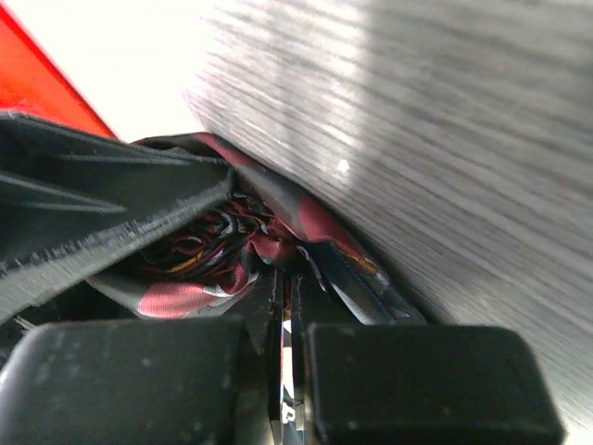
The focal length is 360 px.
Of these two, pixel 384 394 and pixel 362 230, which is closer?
pixel 384 394

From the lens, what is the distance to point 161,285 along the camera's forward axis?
124 millimetres

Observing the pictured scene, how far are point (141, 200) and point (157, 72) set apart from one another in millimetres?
43

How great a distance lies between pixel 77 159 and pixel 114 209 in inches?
1.24

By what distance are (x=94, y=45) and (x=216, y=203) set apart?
0.325ft

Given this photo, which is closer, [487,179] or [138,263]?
[487,179]

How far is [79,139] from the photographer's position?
12.3 centimetres

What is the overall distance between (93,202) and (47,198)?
1.5 cm

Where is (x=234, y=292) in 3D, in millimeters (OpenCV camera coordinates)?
(-21, 23, 120)

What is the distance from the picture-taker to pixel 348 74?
0.171 feet

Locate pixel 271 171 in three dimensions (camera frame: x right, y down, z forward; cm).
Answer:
(-0.8, -1.5, 10.8)

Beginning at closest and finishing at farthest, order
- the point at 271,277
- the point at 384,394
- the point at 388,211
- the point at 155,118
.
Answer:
the point at 384,394, the point at 388,211, the point at 271,277, the point at 155,118

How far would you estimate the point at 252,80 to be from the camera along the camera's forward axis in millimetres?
75

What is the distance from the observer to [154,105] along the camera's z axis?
157mm

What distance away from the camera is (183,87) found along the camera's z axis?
4.34 inches

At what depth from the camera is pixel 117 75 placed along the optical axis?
0.548 ft

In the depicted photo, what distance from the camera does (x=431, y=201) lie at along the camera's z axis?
0.060 meters

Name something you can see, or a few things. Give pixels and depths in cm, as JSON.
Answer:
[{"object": "fabric", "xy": [213, 260], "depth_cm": 12.6}]
